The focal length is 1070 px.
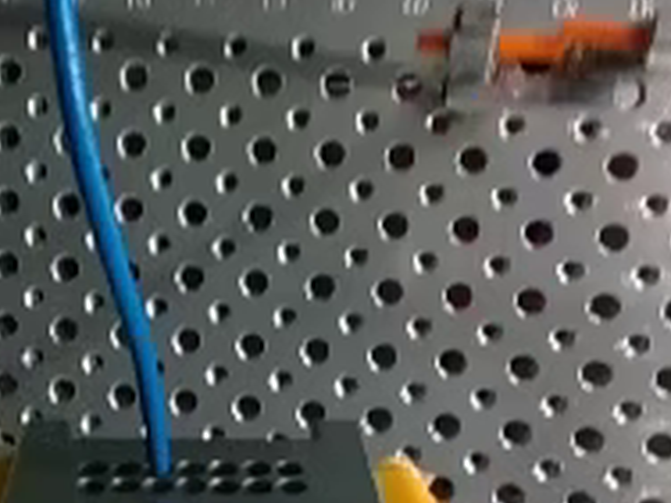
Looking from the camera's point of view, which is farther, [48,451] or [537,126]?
[537,126]

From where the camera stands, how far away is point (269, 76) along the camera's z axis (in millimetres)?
323

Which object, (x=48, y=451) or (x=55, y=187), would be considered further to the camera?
(x=55, y=187)

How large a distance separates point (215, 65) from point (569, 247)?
115mm

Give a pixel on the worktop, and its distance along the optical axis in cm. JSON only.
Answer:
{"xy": [572, 322], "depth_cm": 32.4}

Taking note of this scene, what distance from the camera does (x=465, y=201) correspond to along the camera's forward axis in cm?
32.2

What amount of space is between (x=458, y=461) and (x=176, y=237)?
10.9 centimetres

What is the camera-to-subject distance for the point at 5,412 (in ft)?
1.10

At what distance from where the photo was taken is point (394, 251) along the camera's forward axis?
1.064 feet

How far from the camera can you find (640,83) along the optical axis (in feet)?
1.04

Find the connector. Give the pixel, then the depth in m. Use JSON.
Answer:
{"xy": [190, 497], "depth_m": 0.116}

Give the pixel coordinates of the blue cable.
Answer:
(105, 237)

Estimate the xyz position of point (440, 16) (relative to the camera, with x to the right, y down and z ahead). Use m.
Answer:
(0.029, -0.066, 0.317)

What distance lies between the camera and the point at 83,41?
321 mm

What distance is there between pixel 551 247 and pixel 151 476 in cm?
22.0

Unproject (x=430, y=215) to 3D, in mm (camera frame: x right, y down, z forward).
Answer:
(27, -10, 323)

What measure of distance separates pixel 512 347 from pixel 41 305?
5.69 inches

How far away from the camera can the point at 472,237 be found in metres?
0.33

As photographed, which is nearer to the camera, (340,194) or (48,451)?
(48,451)

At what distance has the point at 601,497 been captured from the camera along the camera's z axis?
329 mm
